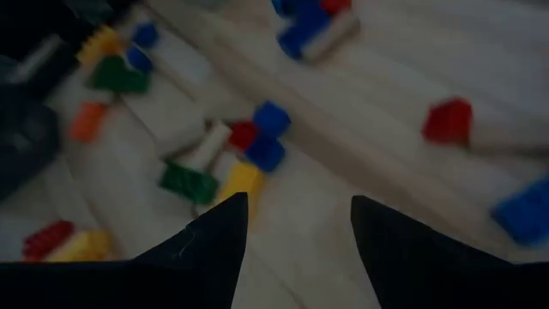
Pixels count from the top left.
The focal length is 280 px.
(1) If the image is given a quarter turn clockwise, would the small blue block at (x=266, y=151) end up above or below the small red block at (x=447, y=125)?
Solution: above
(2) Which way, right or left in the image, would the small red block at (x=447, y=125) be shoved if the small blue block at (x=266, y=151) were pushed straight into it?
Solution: right
